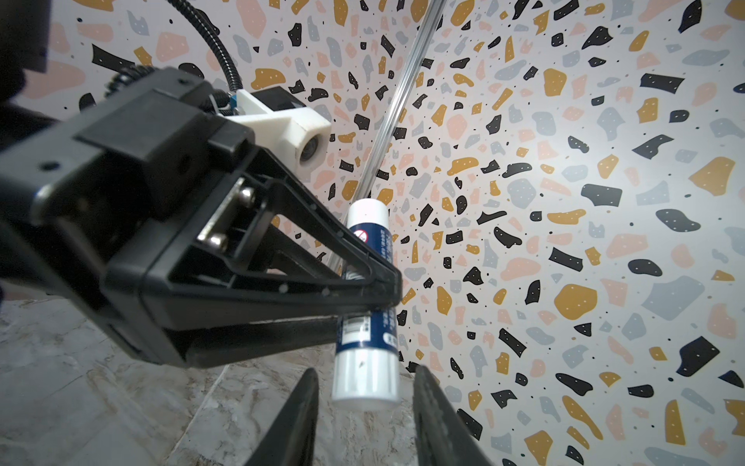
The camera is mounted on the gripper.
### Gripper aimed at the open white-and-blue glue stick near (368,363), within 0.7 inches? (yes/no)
yes

